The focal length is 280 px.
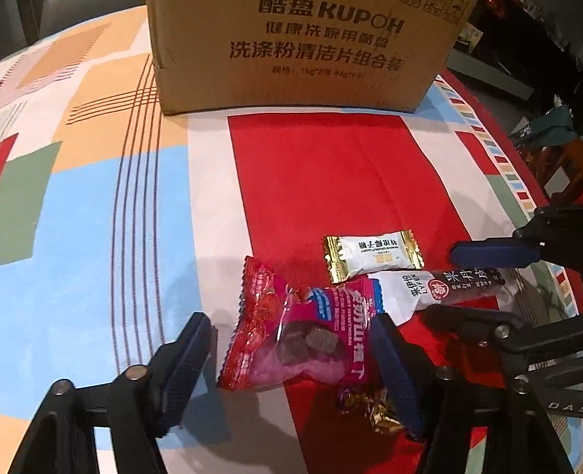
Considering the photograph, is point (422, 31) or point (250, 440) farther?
point (422, 31)

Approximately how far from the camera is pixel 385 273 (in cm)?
14.7

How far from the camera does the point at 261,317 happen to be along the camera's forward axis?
0.363 feet

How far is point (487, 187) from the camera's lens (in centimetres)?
22.1

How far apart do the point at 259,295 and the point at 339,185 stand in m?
0.10

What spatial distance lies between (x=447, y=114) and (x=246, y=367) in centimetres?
32.4

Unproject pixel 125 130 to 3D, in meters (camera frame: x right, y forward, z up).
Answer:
(-0.128, 0.180, 0.084)

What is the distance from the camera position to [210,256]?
0.479 ft

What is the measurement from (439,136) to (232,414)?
0.28m

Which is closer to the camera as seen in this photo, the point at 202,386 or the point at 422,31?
the point at 202,386

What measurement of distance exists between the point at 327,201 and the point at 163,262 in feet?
0.34

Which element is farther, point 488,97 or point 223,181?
point 488,97

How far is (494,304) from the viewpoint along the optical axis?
16.1 cm

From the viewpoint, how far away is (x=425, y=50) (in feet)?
0.57

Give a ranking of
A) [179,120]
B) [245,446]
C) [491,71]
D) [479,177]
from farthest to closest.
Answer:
[491,71], [479,177], [179,120], [245,446]

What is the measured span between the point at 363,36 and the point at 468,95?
10.21 inches

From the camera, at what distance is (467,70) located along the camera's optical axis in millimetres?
1849

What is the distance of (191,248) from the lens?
0.15 metres

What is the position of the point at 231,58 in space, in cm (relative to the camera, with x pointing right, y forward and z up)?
(-4.1, 16.0, 12.1)

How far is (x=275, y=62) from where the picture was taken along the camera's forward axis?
17.2 centimetres

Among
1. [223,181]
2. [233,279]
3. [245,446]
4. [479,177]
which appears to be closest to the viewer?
[245,446]

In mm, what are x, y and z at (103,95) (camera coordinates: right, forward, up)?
(-177, 199, 135)

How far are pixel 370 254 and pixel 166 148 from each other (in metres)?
0.15
